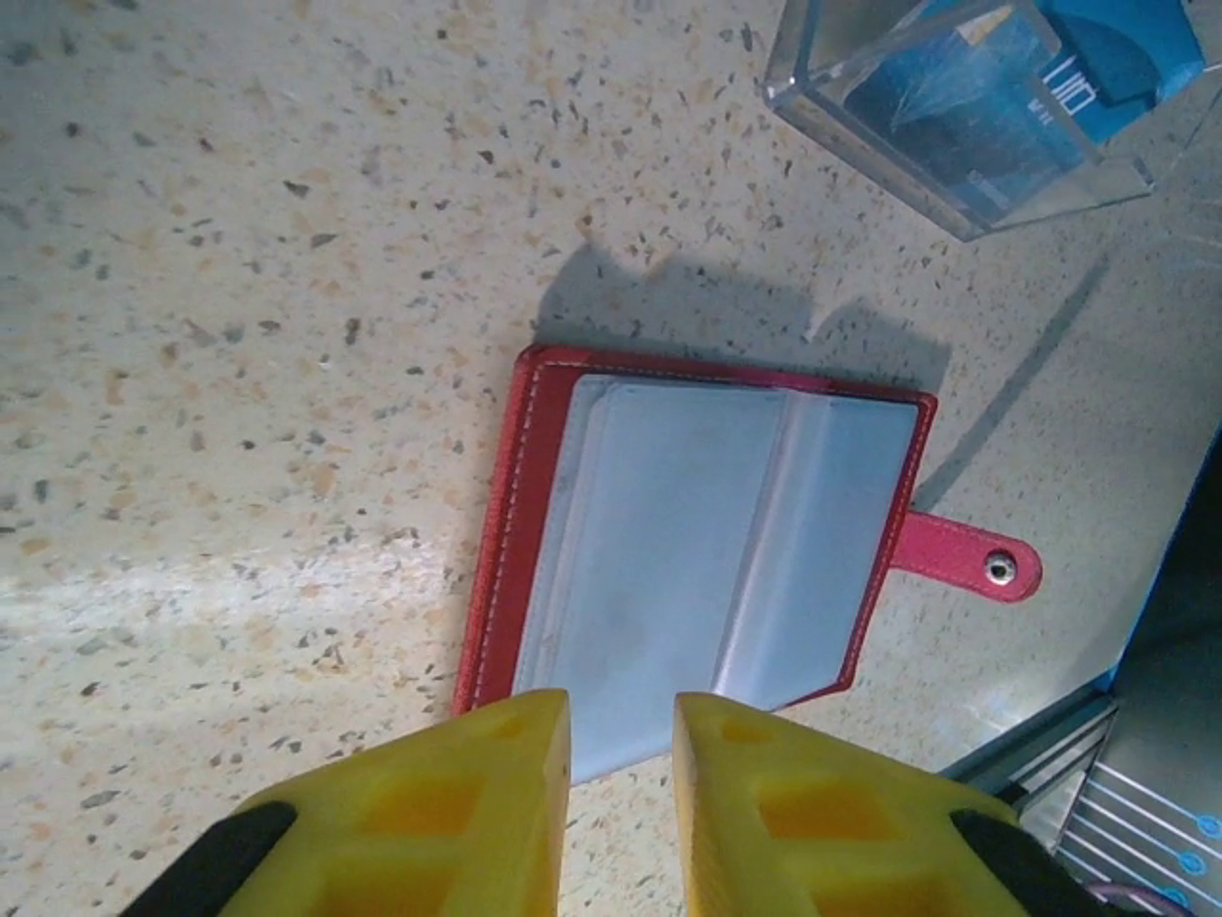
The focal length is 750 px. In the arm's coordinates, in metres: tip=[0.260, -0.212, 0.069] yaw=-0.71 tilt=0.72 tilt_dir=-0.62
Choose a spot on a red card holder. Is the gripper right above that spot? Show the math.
Red card holder: pixel (961, 554)
Where the gripper would land: (407, 548)
Gap right in the picture ≈ 0.182 m
Gap up in the picture ≈ -0.063 m
Picture right, in the arm's axes = (cos(yaw), sin(yaw)) = (cos(-0.71), sin(-0.71)) = (0.758, -0.652)
Picture up, in the arm's axes = (-sin(yaw), cos(yaw)) = (0.652, 0.758)
Move = gap right × picture right + gap up × picture up = 0.182 × (0.758, -0.652) + (-0.063) × (0.652, 0.758) = (0.097, -0.166) m
New position = tip + move = (0.260, -0.212) + (0.097, -0.166) = (0.357, -0.378) m
Distance to move = √(0.097² + (-0.166)²) = 0.192 m
Lined up (within 0.02 m)? 0.192 ≥ 0.02, so no
